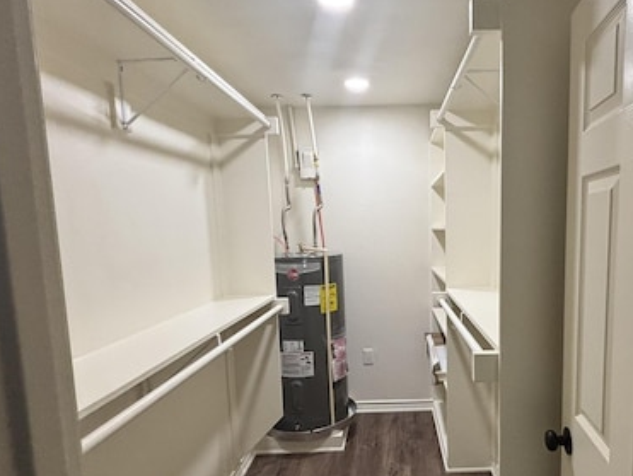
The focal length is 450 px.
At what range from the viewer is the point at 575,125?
0.95 meters

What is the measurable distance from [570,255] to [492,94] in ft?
4.60

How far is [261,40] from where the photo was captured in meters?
2.21

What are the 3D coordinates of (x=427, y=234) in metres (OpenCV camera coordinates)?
(0.83, -0.02, 3.21)

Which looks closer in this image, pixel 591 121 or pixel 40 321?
pixel 40 321

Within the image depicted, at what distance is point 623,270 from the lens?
69 centimetres

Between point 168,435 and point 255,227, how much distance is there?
1207 mm

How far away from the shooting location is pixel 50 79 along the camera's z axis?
61.2 inches

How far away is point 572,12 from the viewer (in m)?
1.03

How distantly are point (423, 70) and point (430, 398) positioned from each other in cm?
229

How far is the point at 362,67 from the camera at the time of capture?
98.2 inches

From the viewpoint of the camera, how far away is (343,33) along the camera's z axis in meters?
2.08

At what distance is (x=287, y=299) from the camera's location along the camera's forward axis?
2.82 meters

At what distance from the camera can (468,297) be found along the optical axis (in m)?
2.12

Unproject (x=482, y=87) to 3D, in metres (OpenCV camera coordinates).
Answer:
(0.77, -0.69, 2.02)

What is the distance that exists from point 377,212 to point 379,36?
139 cm

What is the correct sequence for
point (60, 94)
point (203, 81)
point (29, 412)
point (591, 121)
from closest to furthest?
point (29, 412) → point (591, 121) → point (60, 94) → point (203, 81)

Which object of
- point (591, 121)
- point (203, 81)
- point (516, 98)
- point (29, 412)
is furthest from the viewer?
point (203, 81)

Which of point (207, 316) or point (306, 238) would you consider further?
point (306, 238)

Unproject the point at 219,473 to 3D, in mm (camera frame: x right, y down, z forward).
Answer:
(-494, 1257, 2409)

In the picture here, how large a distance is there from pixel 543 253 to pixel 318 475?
7.00 ft

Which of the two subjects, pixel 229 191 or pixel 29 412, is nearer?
pixel 29 412

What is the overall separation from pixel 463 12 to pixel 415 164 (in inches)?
57.1
